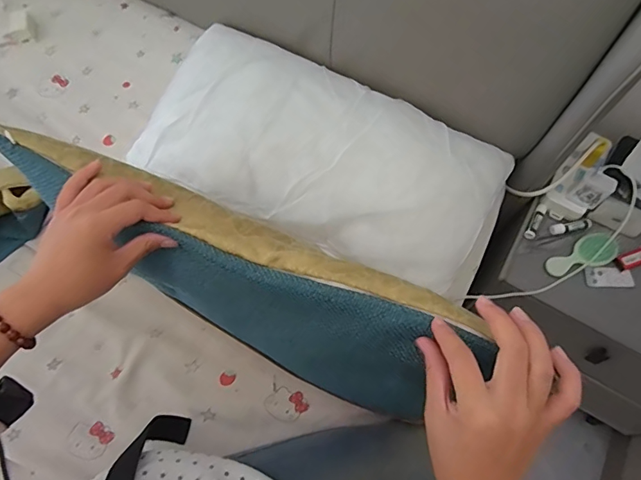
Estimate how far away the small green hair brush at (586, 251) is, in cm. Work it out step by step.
Edge pixels: (543, 264), (618, 243)
Actual size parallel to the image plane ≈ 12.7 cm
Size in pixels = √((618 - 543)² + (264 - 243)²) = 78 px
Focal length ≈ 450 px
Depth = focal length · actual size / size in pixels = 450 · 12.7 / 78 = 73.3 cm
